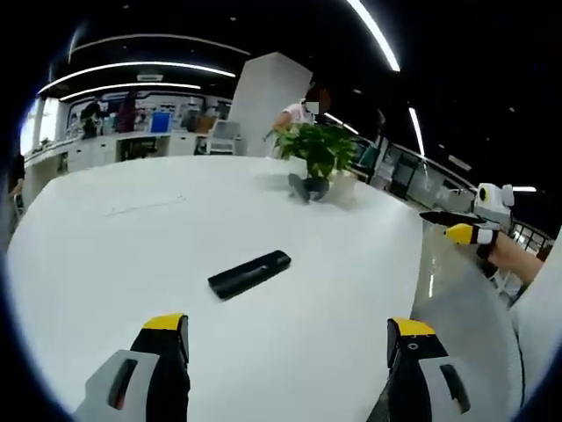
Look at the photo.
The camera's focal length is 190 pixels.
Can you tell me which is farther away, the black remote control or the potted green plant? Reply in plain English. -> The more distant is the potted green plant.
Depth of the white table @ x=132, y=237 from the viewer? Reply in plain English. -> It's about 26.1 cm away.
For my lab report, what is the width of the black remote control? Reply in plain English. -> Something like 4.1 cm.
